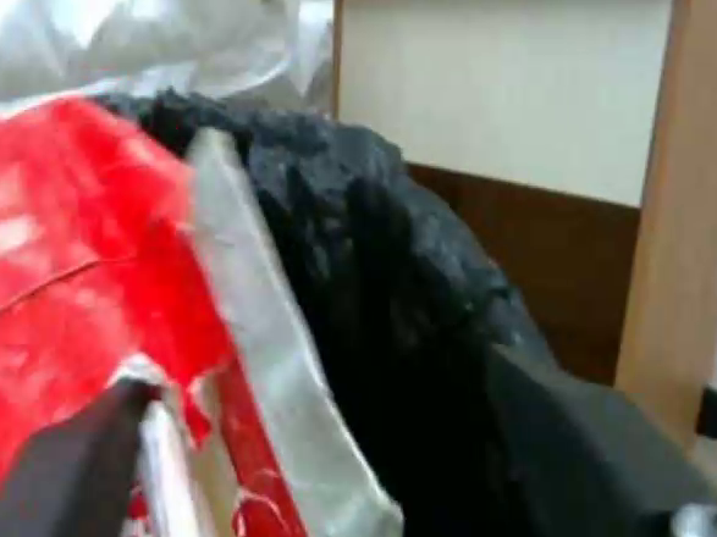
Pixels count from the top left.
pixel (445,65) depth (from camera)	67.0 centimeters.
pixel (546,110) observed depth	60.8 centimeters.
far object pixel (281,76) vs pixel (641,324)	Pixel (281,76).
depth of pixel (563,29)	58.7 centimeters.
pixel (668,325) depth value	65.2 centimeters.
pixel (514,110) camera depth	62.8 centimeters.
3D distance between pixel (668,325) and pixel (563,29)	24.9 centimeters.
